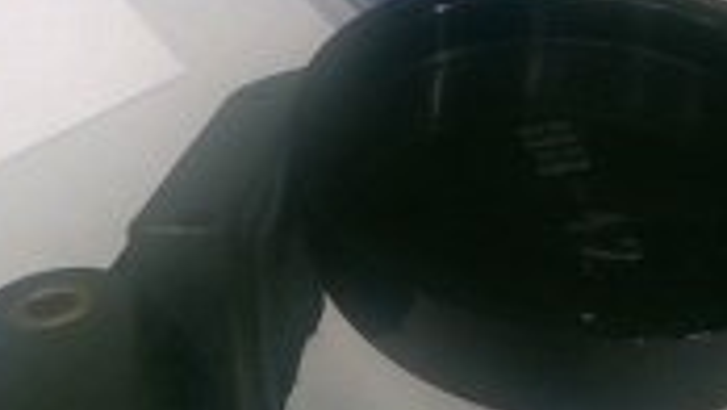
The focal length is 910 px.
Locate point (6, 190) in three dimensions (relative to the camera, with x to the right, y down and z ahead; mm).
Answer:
(-61, -3, 168)

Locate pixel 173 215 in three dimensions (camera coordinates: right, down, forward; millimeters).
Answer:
(-14, 1, 73)

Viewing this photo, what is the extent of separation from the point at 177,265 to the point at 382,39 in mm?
37

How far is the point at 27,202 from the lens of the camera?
0.548ft

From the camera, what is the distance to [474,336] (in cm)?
7.0

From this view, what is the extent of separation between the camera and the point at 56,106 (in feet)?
0.584

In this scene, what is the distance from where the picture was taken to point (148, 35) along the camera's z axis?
0.623 feet

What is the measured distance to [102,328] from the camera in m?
0.068

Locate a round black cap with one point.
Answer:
(582, 186)

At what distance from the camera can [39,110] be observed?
177 millimetres

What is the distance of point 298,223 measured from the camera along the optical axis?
8.4 centimetres

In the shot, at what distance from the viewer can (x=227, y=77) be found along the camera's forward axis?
0.186 metres
